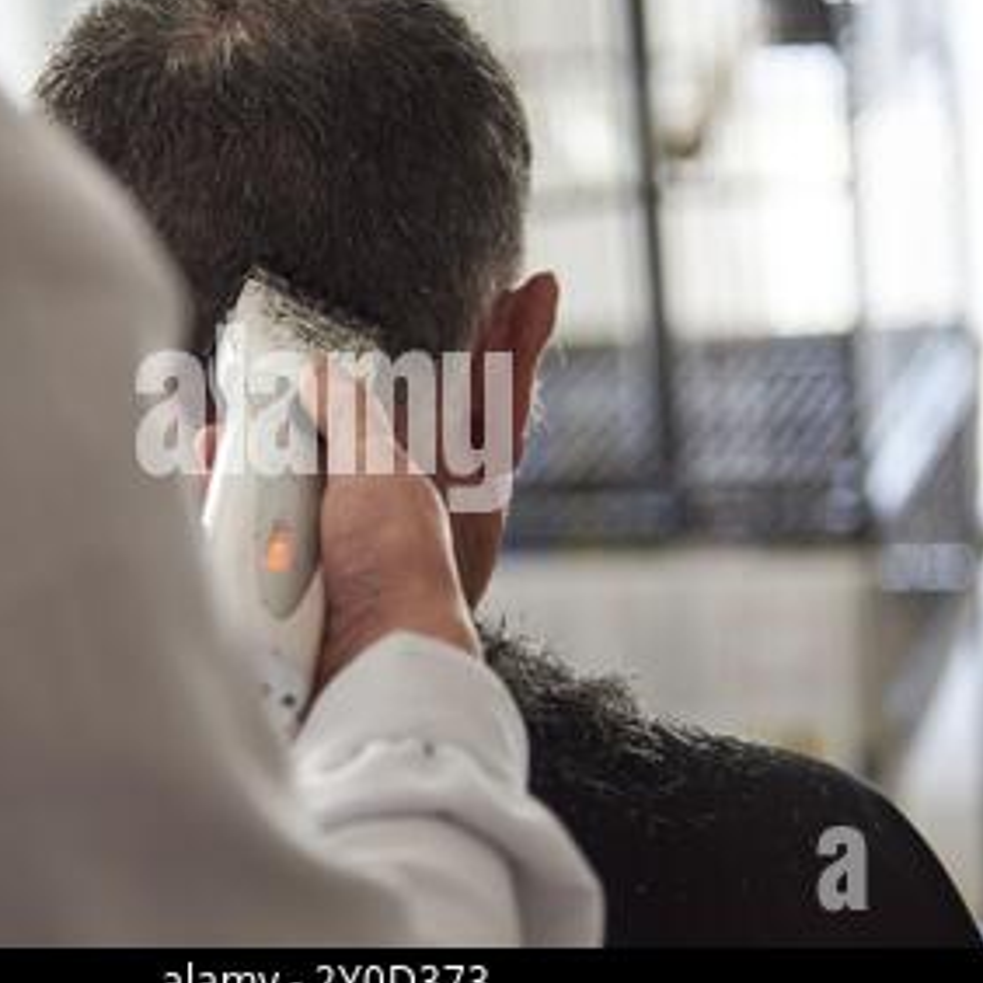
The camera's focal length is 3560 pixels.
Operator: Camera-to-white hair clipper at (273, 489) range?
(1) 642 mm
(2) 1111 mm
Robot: 2
